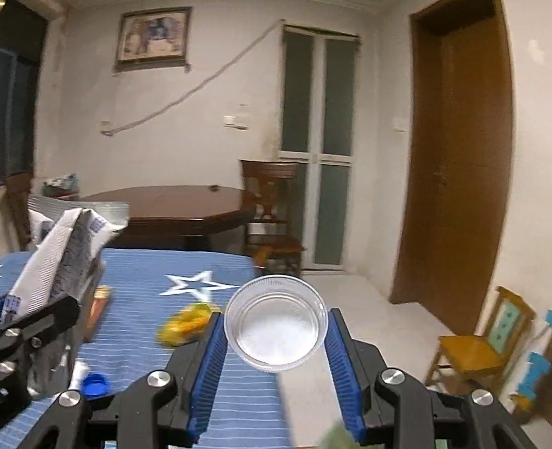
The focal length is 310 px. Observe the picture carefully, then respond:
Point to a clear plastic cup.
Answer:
(277,329)

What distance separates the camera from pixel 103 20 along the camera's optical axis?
1.803 meters

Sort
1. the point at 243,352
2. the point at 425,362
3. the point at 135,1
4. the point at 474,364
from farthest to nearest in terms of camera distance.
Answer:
the point at 135,1
the point at 425,362
the point at 474,364
the point at 243,352

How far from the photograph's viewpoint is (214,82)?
6.898 feet

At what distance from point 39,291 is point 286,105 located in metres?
2.353

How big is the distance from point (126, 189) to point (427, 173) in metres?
2.068

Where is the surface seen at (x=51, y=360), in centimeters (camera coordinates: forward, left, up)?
(12.3, 12.6, -7.3)

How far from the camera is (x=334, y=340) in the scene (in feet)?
0.325

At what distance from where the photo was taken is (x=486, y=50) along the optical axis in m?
1.210

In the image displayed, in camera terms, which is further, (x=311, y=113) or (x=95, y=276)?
(x=311, y=113)

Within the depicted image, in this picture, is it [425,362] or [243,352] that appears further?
[425,362]

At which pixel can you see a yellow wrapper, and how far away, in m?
[187, 324], 0.401 m

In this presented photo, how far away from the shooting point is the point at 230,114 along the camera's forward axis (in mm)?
2179

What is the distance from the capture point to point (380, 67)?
7.119 feet

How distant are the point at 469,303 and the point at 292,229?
4.916 ft

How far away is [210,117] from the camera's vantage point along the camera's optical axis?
216.4 cm

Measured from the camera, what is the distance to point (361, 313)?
75.17 inches

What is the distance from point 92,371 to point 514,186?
4.829 ft

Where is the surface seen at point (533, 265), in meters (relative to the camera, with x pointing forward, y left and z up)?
(0.882, -1.019, -0.140)

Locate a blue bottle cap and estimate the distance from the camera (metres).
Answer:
[95,385], 0.285 metres
